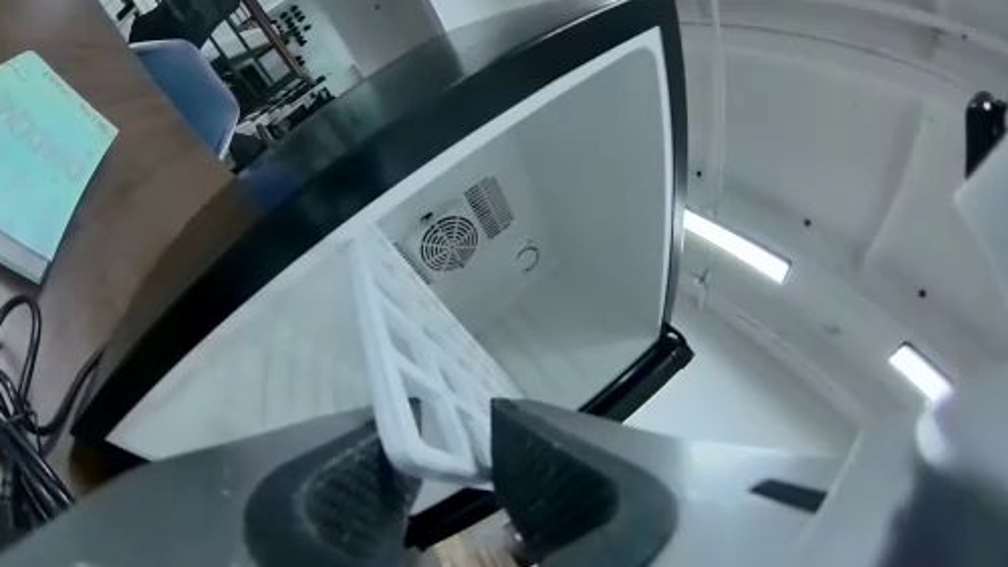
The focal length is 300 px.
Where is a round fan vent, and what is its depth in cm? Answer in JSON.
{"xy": [450, 243], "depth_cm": 38.9}
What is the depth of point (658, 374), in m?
0.35
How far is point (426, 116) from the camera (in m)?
0.11
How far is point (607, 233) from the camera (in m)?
0.32
